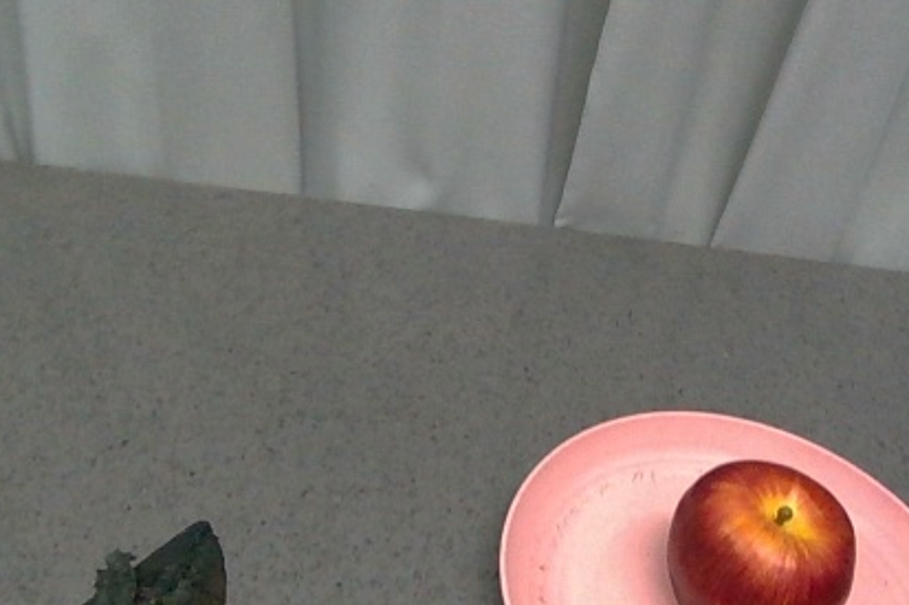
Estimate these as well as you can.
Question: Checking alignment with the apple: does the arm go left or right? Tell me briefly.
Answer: Confirmed: right.

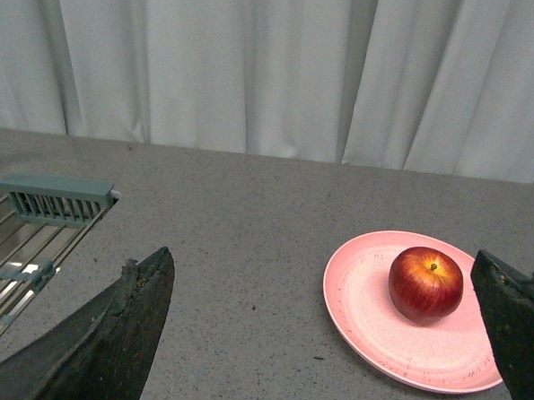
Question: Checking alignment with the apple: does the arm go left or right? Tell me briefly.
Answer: Confirmed: right.

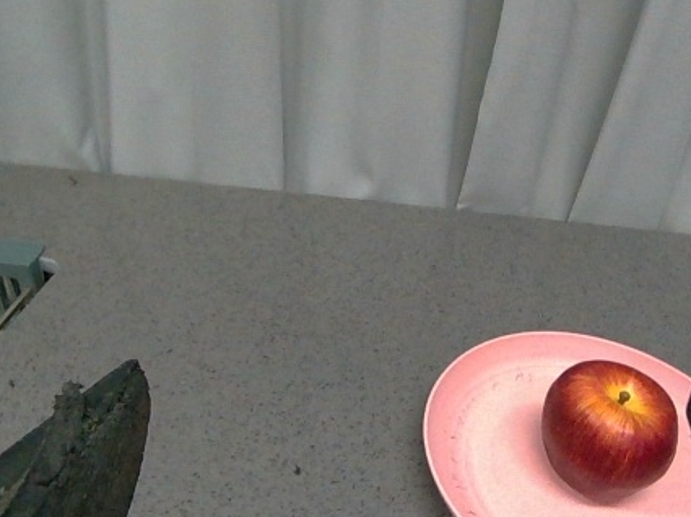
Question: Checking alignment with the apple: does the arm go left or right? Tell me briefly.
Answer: Confirmed: right.

